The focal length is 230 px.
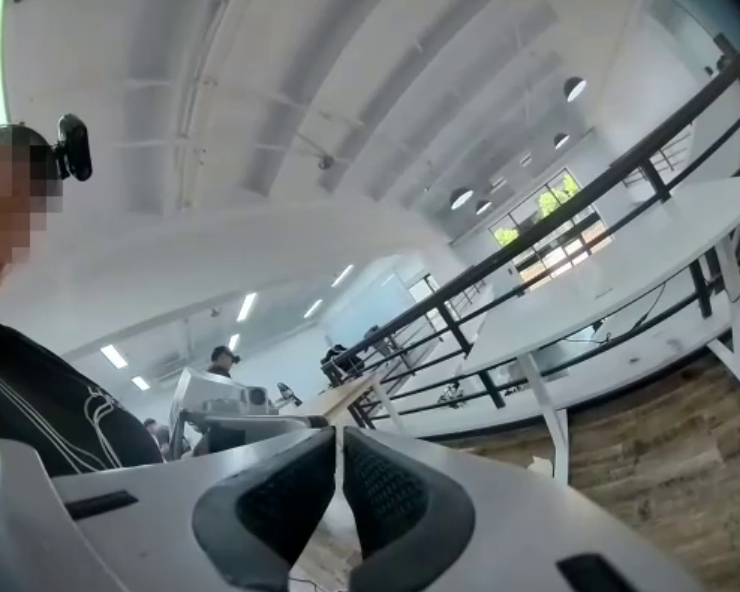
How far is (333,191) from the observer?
217.00 inches

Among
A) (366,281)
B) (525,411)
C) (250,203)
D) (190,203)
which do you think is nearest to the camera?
(525,411)

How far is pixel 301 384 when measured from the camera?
26.858ft

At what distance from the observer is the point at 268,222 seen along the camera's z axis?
400.2 centimetres

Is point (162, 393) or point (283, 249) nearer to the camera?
point (283, 249)

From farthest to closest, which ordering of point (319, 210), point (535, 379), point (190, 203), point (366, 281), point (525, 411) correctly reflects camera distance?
point (366, 281) > point (319, 210) > point (190, 203) > point (525, 411) > point (535, 379)

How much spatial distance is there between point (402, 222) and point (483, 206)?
3.62m

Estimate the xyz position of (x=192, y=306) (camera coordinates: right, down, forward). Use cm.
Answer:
(-239.5, 9.0, 251.8)

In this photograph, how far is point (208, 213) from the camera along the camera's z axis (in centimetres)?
312.6

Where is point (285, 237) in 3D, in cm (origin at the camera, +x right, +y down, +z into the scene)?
(-162.0, -116.7, 417.4)

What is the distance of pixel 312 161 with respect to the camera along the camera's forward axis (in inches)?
173.01

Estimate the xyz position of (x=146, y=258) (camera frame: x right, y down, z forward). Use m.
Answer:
(-2.992, -0.609, 2.209)

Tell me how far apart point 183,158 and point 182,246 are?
1.25 meters

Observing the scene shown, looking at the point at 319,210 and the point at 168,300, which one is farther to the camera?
the point at 319,210

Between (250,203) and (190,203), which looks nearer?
(190,203)

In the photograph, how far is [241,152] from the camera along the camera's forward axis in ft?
10.08

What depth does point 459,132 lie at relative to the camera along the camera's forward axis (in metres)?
5.95

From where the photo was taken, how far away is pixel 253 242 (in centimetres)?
362.3

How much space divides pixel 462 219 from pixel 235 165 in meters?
8.96

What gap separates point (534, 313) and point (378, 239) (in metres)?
5.65

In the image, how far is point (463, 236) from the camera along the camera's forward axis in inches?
389.27

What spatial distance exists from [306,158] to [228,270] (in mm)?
2810

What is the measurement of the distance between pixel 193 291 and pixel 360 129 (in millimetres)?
4601
